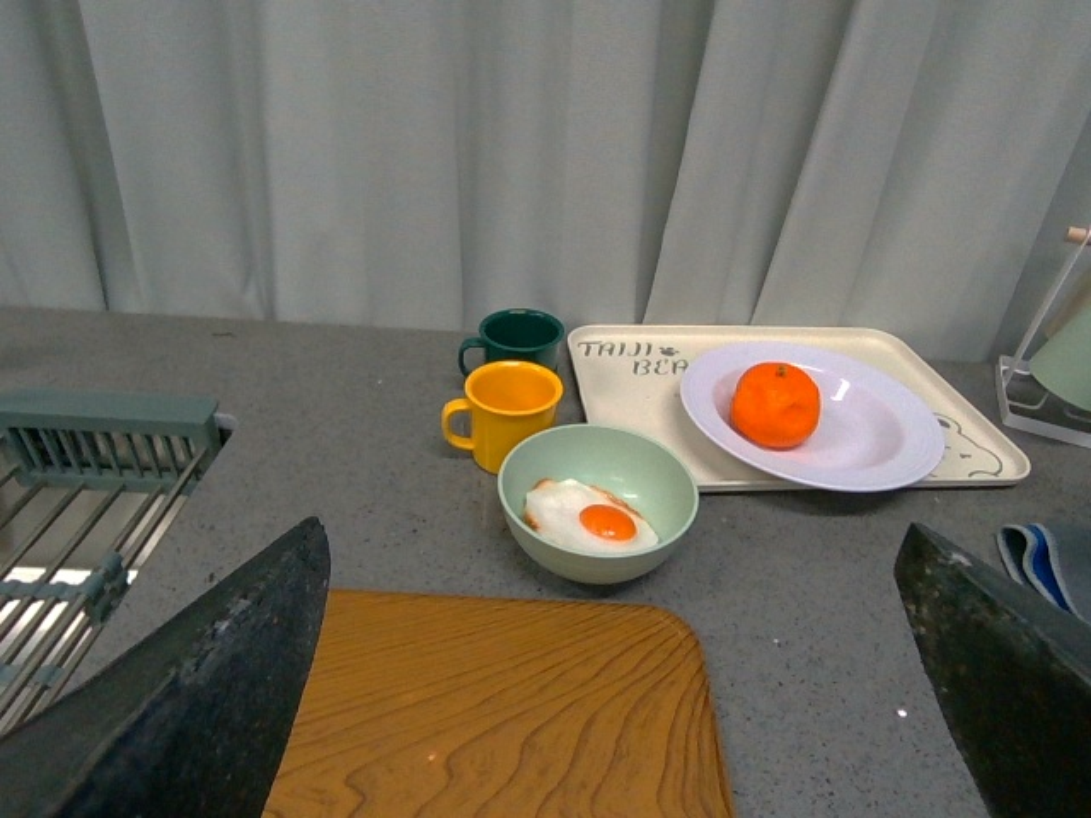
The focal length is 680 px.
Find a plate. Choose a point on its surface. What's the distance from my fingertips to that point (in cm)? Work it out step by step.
Where the fingertips would meet: pixel (613, 542), depth ~ 10.2 cm
Plate: pixel (877, 442), depth ~ 60.8 cm
Ahead = object depth - fingertip depth = 60.8 - 10.2 = 50.6 cm
Right of the fingertips ~ 28.9 cm
Down from the fingertips ~ 0.2 cm
Total distance = sqrt(ahead**2 + right**2 + down**2) = sqrt(50.6**2 + 28.9**2 + 0.2**2) = 58.3 cm
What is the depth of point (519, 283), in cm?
72.4
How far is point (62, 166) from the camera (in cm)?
66.4
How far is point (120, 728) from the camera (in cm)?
6.1
